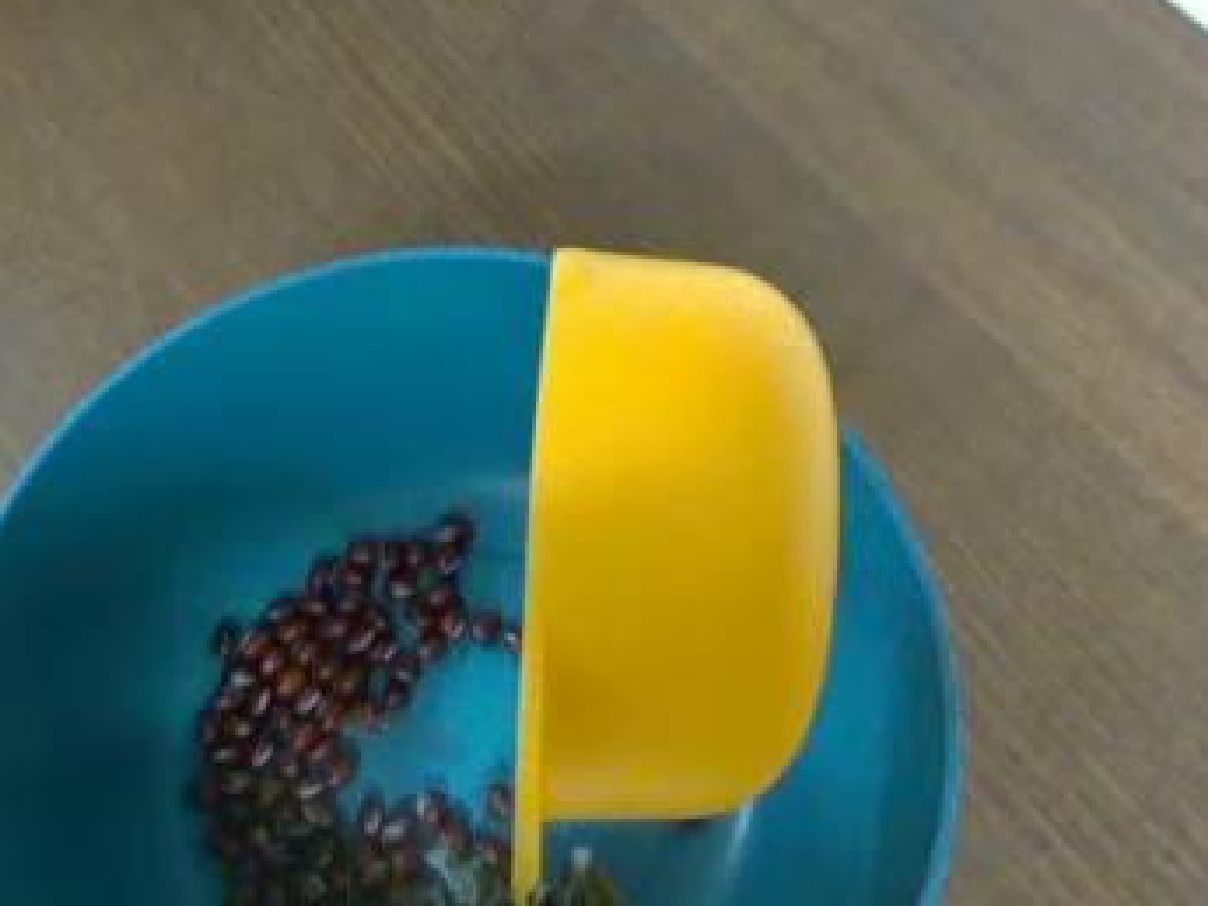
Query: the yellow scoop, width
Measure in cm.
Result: about 2.9 centimetres
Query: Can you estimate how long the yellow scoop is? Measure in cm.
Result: about 5.6 centimetres
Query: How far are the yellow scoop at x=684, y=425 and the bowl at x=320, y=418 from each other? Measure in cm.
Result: about 15.2 centimetres
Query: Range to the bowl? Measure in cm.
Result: about 24.4 centimetres
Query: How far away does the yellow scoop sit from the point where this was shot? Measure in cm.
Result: about 10.5 centimetres
